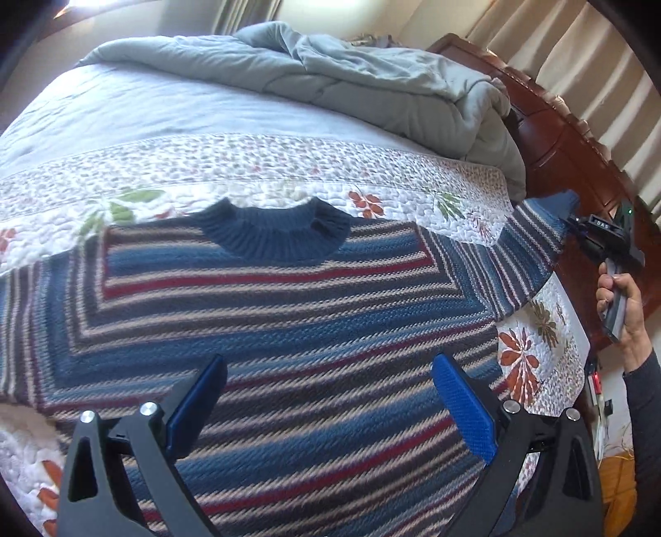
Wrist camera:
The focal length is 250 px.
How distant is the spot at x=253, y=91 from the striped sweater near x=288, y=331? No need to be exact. Around 70 centimetres, point to point.
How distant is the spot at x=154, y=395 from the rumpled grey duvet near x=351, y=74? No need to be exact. Around 79 centimetres, point to point.
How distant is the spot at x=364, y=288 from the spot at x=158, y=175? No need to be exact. Around 34 centimetres, point to point.
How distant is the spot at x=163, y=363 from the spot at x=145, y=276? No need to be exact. Around 9 centimetres, point to point.
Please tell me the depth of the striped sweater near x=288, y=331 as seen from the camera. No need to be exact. 23 centimetres from the camera.
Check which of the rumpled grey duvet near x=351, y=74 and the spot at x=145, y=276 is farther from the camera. The rumpled grey duvet near x=351, y=74, I'd say.
